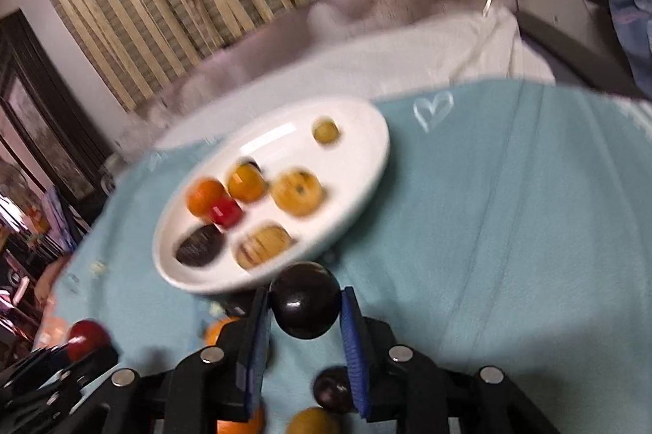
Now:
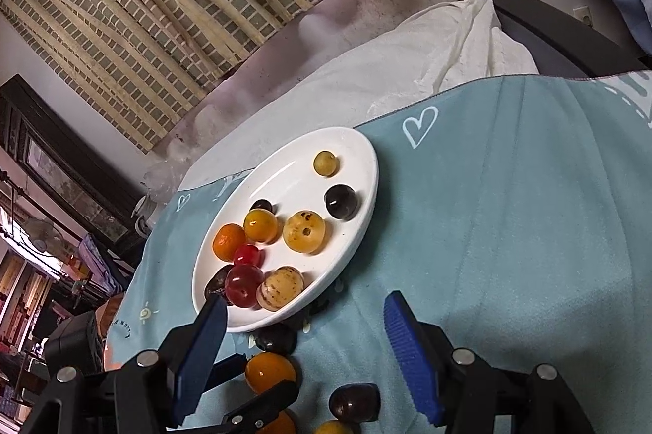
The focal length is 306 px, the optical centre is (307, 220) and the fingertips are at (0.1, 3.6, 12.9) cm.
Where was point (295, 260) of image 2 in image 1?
[283, 220]
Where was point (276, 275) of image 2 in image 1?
[263, 231]
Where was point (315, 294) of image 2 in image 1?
[300, 262]
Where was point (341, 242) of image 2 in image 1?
[336, 211]
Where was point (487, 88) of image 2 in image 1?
[506, 88]
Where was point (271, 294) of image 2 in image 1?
[256, 249]
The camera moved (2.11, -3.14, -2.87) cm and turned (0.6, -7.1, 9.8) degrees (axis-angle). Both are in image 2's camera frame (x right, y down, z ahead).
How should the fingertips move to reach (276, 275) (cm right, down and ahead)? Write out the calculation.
Same point in image 1: (263, 231)
Lens distortion: small
With the camera's turn undone = (263, 231) rotated by (-0.6, 7.1, -9.8) degrees = (304, 238)
Shift in y = 238 − 275 = -37 px
Pixels from centre = 238 − 220 = 18 px
Depth = (focal length × move down − pixels from centre × move ahead) / shift = (306 × (-3.14) − 18 × (-2.87)) / (-37) = (-960.84 − (-51.66)) / (-37) = -909.18 / (-37) = 24.6 cm
Right of the camera = (x − centre x) × depth / focal length = (276 − 307) × 24.6 / 306 = -2.5 cm
Down from the camera = (y − centre y) × depth / focal length = (275 − 220) × 24.6 / 306 = 4.4 cm
Offset = (right, down, depth) − fingertips = (-2.5, 4.4, 24.6) − (0.1, 3.6, 12.9) = (-2.6, 0.8, 11.7) cm
Would closing now pinch that exact spot? no
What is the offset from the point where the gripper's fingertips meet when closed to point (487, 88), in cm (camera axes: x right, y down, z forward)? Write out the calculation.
Same point in image 1: (506, 88)
Lens distortion: too large to triangulate
Depth ≈ 21.8 cm
Right of the camera ≈ 15.9 cm
Down from the camera ≈ -11.6 cm
Offset = (right, down, depth) − fingertips = (15.9, -11.6, 21.8) − (0.1, 3.6, 12.9) = (15.8, -15.2, 8.9) cm
Would closing now pinch that exact spot? no
